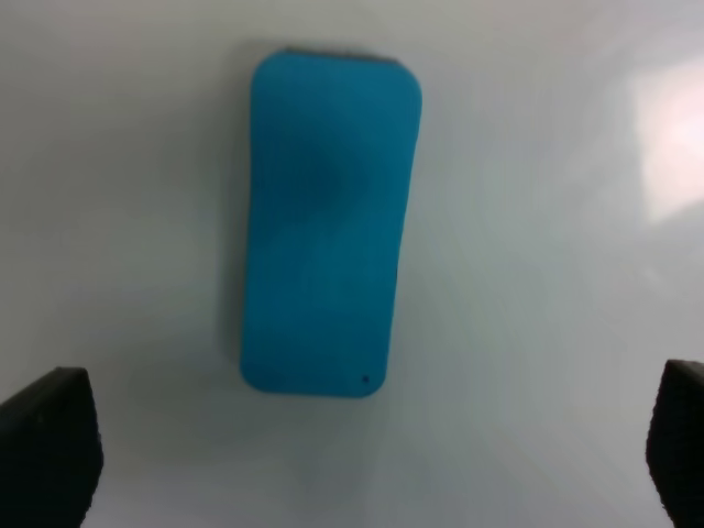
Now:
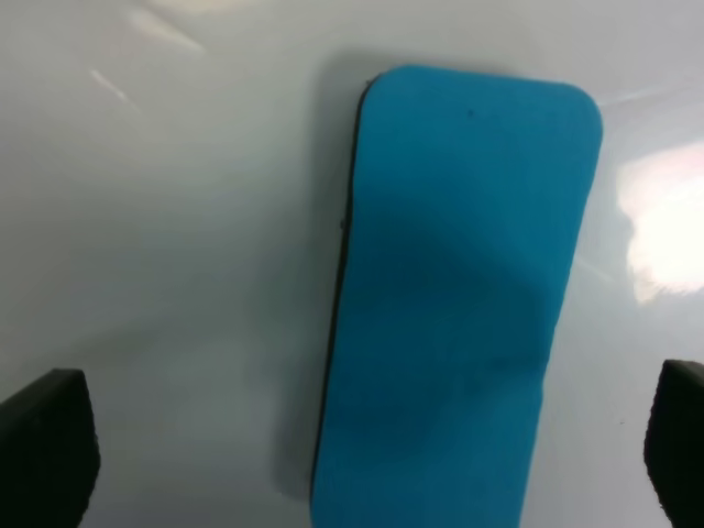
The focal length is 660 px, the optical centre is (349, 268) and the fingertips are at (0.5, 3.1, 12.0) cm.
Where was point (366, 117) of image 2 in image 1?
[256, 92]
